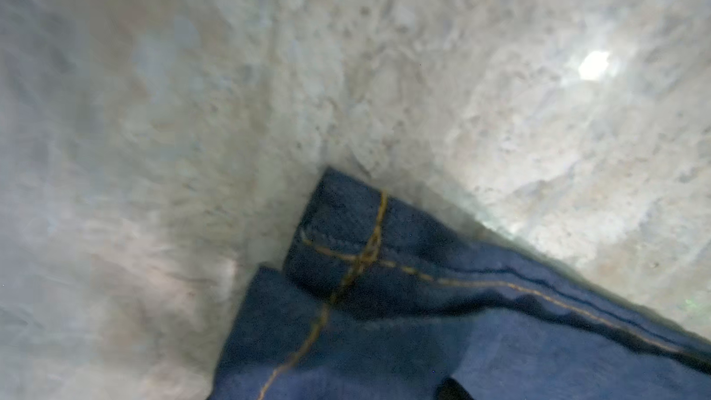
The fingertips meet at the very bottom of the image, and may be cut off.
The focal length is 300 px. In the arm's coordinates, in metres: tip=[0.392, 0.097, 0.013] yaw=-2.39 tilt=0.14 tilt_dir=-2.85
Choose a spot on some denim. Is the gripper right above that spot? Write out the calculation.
Denim: at (610, 367)
Going straight down, the gripper lands at: (332, 376)
Gap right in the picture ≈ 0.104 m
Gap up in the picture ≈ -0.009 m (measured parallel to the ground, though from here the point appears above the landing spot)
Picture right, in the arm's axes = (cos(yaw), sin(yaw)) = (cos(-2.39), sin(-2.39)) = (-0.731, -0.683)
Picture up, in the arm's axes = (-sin(yaw), cos(yaw)) = (0.683, -0.731)
Move = gap right × picture right + gap up × picture up = 0.104 × (-0.731, -0.683) + (-0.009) × (0.683, -0.731) = (-0.082, -0.064) m
Target = tip + move = (0.392, 0.097) + (-0.082, -0.064) = (0.310, 0.033) m
Distance to move = √((-0.082)² + (-0.064)²) = 0.104 m
Lined up (within 0.02 m)? 0.104 ≥ 0.02, so no
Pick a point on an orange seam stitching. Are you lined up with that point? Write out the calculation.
Orange seam stitching: at (366, 257)
Going straight down, the gripper lands at: (332, 376)
Gap right in the picture ≈ 0.008 m
Gap up in the picture ≈ 0.049 m
Picture right, in the arm's axes = (cos(yaw), sin(yaw)) = (cos(-2.39), sin(-2.39)) = (-0.731, -0.683)
Picture up, in the arm's axes = (-sin(yaw), cos(yaw)) = (0.683, -0.731)
Move = gap right × picture right + gap up × picture up = 0.008 × (-0.731, -0.683) + 0.049 × (0.683, -0.731) = (0.028, -0.041) m
Target = tip + move = (0.392, 0.097) + (0.028, -0.041) = (0.420, 0.056) m
Distance to move = √(0.028² + (-0.041)²) = 0.050 m
Lined up (within 0.02 m)? 0.050 ≥ 0.02, so no
